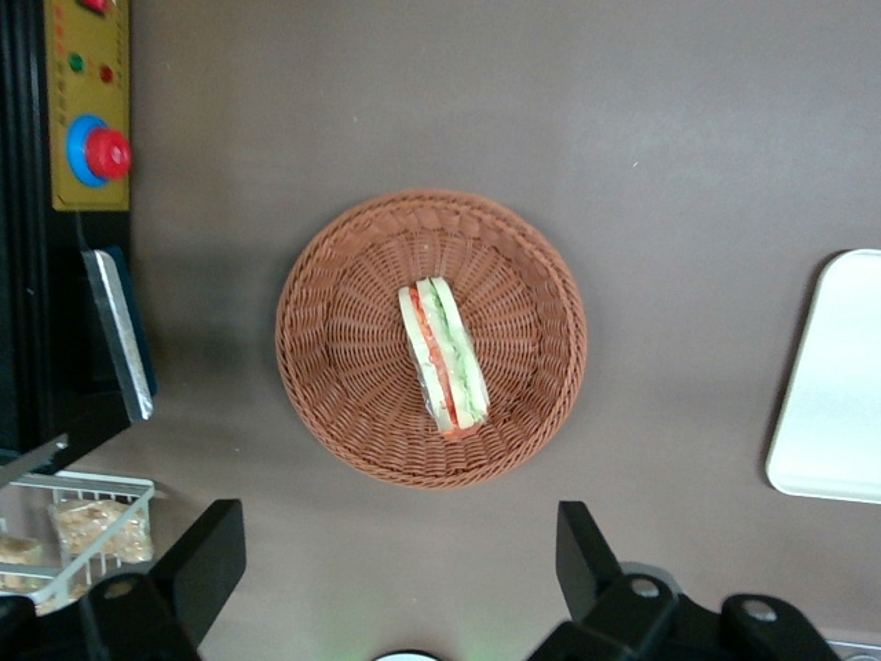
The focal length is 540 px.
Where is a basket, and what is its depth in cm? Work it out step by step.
Position in the image: (344, 284)
Edge pixels: (276, 340), (585, 340)
Size in pixels = 585 − 276 = 309 px
True size ≈ 29.2 cm
Distance from the camera = focal length × true size ÷ size in pixels = 540 × 29.2 ÷ 309 = 51.0 cm
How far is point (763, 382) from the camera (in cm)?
55.2
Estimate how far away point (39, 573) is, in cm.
60.3
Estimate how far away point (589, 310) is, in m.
0.540
